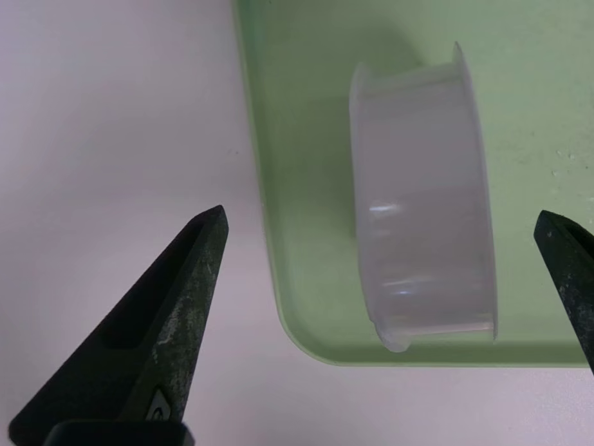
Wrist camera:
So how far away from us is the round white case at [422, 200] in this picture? Approx. 10.6cm.
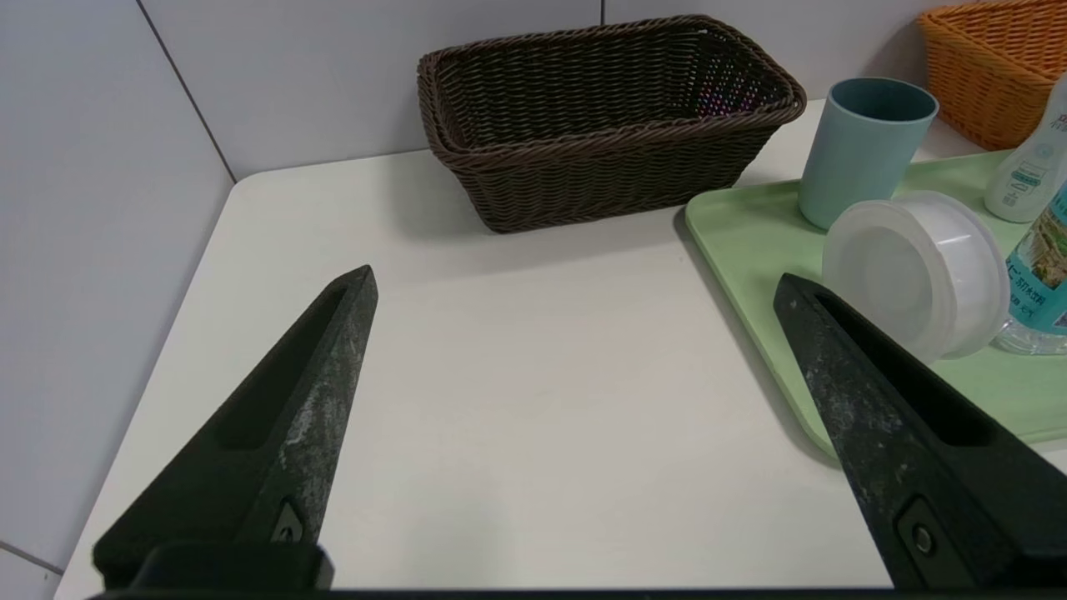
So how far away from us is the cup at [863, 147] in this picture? Approx. 38.1cm.
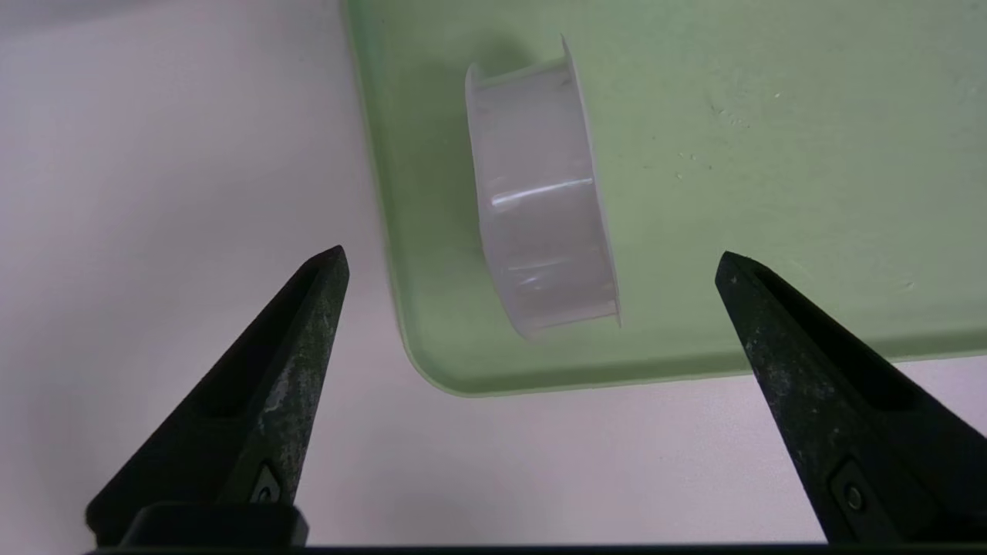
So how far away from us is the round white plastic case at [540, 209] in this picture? Approx. 14.0cm.
